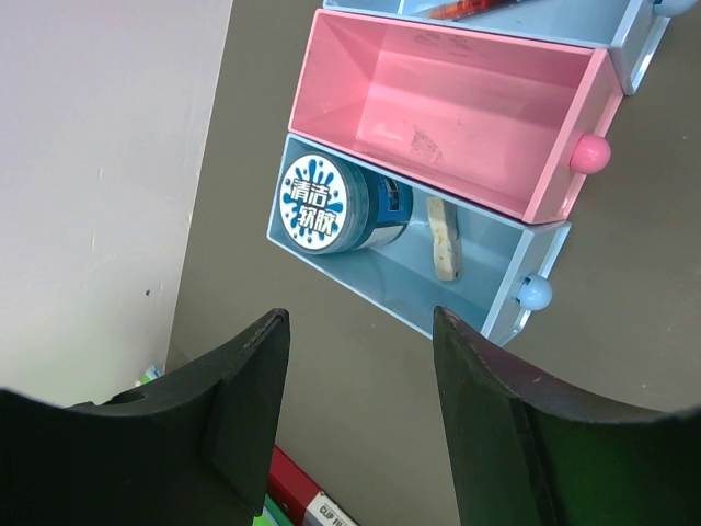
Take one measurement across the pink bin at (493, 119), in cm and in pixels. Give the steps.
Physical span ≈ 18.1 cm
Opposite edges: (300, 79), (608, 145)
Apparent span = √((608 − 300)² + (145 − 79)²) = 315 px
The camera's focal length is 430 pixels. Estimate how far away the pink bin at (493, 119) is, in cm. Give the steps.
Depth = focal length × physical span / apparent span = 430 × 18.1 / 315 = 24.7 cm
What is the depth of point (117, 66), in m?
0.36
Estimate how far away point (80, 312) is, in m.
0.42
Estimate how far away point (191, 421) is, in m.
0.07
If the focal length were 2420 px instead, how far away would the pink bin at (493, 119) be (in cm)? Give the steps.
Depth = focal length × physical span / apparent span = 2420 × 18.1 / 315 = 139.1 cm
